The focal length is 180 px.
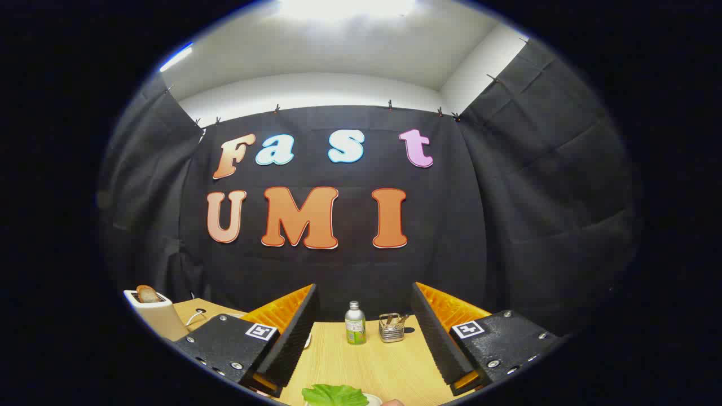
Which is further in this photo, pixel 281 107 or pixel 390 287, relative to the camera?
pixel 281 107

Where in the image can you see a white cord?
[197, 316]

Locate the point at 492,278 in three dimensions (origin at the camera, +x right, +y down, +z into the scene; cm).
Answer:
(59.9, 37.3, 67.1)

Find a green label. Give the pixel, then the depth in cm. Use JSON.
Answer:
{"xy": [355, 323], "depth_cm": 41.2}

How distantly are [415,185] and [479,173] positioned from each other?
1.288ft

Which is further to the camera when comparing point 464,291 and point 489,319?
point 464,291

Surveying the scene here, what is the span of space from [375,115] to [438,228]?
0.94m

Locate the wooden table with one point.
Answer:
(366, 361)

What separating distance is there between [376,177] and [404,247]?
42.2cm

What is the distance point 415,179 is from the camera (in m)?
0.96

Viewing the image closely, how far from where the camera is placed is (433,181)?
970 millimetres

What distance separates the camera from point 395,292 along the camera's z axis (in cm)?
75.0

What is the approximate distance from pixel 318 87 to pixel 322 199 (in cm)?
180.5

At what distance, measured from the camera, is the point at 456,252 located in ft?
2.66

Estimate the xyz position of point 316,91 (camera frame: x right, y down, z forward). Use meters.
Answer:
(-0.563, -1.549, 1.624)

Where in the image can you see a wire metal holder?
(392, 328)

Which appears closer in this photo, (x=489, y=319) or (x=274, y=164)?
(x=489, y=319)

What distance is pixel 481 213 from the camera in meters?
0.83

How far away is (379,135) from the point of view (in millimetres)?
1048

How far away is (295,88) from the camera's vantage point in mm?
1600

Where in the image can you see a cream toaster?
(153,316)

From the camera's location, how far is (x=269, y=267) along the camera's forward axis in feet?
2.42
